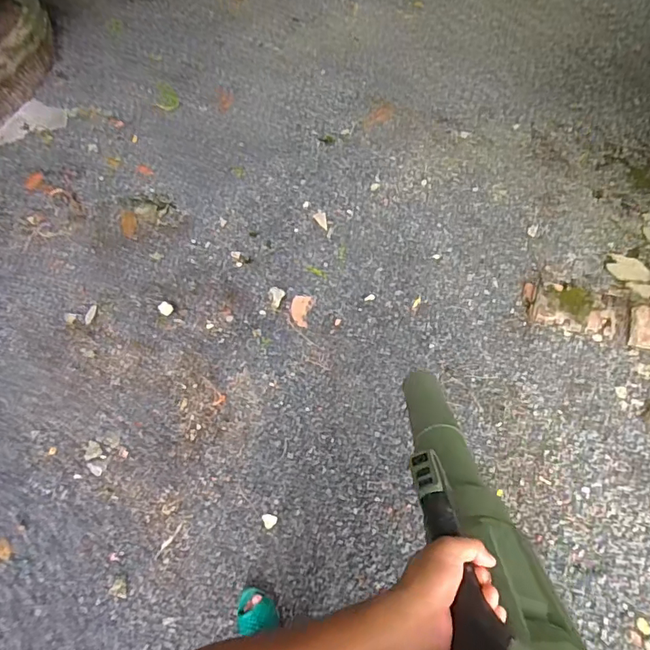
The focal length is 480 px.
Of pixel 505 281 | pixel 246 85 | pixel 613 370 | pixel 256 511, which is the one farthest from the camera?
pixel 246 85

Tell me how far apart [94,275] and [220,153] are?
0.81 meters

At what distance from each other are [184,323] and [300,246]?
0.54 meters

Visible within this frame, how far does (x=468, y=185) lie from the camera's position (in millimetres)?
2052

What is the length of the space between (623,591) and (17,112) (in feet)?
10.04

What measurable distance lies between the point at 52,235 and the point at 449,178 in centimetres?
168.5

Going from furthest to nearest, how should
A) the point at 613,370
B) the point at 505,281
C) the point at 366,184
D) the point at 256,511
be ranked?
the point at 366,184
the point at 505,281
the point at 613,370
the point at 256,511

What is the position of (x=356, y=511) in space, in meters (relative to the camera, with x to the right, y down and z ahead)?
(0.091, 0.539, 1.375)

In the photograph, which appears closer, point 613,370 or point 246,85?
point 613,370

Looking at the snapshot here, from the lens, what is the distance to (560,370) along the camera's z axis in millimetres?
1562

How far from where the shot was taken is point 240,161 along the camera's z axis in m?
2.21

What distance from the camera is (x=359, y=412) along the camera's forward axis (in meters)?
1.55

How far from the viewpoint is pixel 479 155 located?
7.056 feet

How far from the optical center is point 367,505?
138.2cm

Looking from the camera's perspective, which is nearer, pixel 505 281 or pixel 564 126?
pixel 505 281

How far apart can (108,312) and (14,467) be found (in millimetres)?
601

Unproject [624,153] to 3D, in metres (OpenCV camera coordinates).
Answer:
(1.297, -0.740, 2.125)

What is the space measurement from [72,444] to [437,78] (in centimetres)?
235.2

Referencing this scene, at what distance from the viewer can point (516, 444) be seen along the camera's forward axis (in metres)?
1.46

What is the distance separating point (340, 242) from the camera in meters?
1.91

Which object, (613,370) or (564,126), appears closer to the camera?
(613,370)

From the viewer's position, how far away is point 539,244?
6.162 ft

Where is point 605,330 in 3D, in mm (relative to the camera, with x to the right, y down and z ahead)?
(932, 20, 1611)
